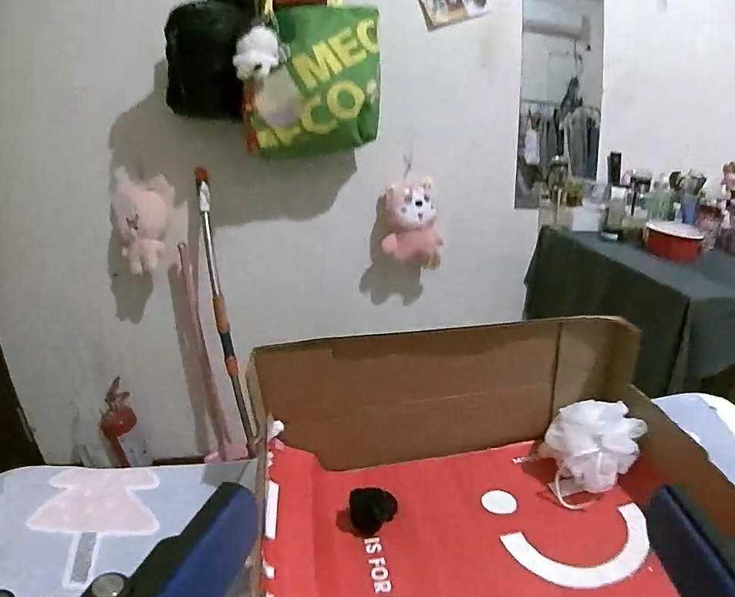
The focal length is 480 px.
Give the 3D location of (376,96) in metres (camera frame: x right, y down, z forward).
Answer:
(0.007, -0.492, 1.080)

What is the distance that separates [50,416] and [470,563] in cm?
165.2

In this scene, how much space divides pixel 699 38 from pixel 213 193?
175.6cm

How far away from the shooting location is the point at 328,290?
1.40 meters

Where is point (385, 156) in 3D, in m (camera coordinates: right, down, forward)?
(0.041, -0.401, 1.301)

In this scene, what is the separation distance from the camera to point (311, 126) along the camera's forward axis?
106.9cm

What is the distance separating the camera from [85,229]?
1.23 metres

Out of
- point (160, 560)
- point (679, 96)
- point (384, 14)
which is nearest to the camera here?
point (160, 560)

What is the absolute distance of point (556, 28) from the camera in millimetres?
1214

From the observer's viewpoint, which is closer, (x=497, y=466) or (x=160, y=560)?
(x=160, y=560)

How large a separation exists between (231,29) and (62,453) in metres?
1.50

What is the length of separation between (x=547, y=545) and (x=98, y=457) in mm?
1658

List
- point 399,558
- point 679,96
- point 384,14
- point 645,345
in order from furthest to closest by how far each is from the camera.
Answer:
point 679,96, point 384,14, point 645,345, point 399,558

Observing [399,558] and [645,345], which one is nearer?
[399,558]

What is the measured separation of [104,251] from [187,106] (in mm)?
503

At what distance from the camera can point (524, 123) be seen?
4.297 ft

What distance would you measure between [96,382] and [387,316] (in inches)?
39.44

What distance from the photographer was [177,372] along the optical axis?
1415 mm

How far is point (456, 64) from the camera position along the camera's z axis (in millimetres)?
1231

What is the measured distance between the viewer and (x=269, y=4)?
0.99 m

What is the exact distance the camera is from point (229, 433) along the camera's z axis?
148.3 cm

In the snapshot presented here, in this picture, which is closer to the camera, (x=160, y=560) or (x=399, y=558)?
(x=160, y=560)

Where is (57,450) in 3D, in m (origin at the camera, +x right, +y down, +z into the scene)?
(-1.195, 0.510, 1.436)
